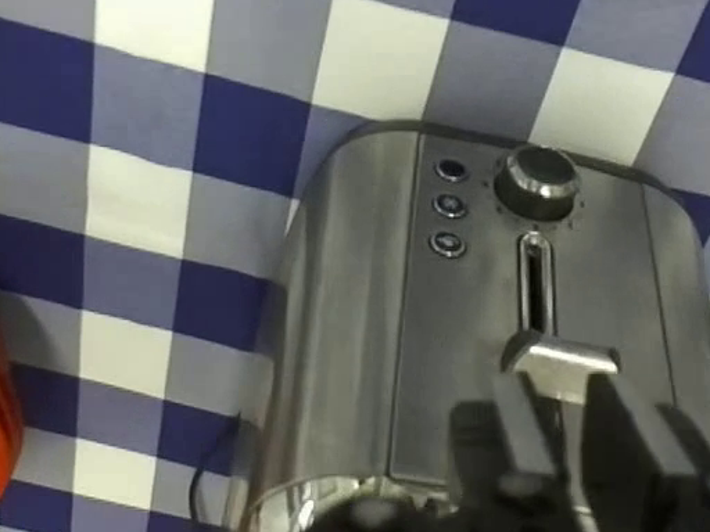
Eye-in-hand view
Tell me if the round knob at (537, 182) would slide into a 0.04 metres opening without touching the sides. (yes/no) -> Yes
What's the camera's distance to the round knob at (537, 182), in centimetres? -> Approximately 33.0 centimetres.
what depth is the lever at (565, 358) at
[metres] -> Approximately 0.277 metres.
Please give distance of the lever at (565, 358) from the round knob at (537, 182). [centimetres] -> About 7.7 centimetres apart.
